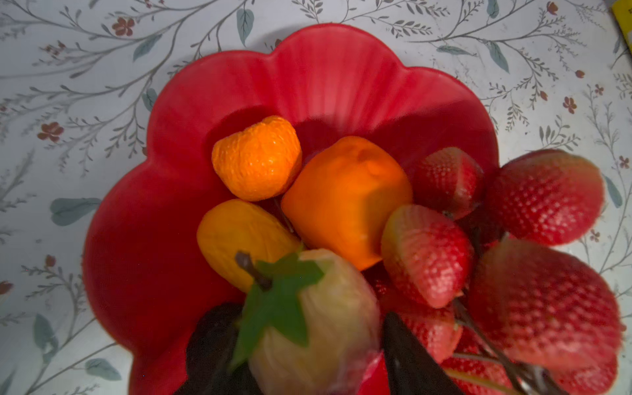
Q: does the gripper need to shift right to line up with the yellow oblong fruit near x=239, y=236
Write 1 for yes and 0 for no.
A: 0
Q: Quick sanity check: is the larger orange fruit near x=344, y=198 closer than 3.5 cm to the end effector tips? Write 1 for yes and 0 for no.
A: 0
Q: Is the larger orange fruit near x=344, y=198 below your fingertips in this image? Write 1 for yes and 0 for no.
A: 0
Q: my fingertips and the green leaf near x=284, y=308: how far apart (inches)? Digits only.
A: 1.2
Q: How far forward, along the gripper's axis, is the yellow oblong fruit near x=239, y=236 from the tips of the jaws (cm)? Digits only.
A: 3.9
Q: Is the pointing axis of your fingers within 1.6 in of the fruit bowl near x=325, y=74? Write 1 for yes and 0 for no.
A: 0
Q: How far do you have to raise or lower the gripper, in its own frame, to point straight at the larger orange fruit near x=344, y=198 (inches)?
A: up by 1.5
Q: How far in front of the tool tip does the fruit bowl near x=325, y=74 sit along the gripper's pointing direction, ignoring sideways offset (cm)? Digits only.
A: 11.1
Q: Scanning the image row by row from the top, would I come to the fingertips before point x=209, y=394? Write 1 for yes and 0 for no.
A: 1
